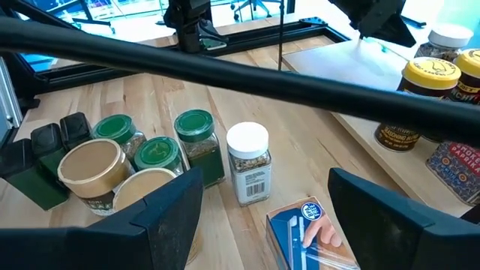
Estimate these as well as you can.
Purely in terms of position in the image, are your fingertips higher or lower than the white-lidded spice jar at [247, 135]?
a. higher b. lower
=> b. lower
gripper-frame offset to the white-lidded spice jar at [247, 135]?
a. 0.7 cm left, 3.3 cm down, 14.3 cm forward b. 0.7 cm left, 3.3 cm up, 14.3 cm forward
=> a. 0.7 cm left, 3.3 cm down, 14.3 cm forward
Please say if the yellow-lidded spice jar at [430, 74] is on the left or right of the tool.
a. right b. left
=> a. right
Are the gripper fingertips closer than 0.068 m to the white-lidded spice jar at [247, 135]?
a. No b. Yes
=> a. No
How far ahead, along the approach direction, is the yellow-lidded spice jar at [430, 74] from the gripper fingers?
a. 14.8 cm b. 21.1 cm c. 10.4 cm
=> a. 14.8 cm
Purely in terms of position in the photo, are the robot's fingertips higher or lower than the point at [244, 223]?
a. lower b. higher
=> b. higher
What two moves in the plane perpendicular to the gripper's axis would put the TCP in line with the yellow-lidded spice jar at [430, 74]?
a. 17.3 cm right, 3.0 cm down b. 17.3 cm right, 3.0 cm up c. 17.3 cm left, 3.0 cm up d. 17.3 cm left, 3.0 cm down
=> b. 17.3 cm right, 3.0 cm up
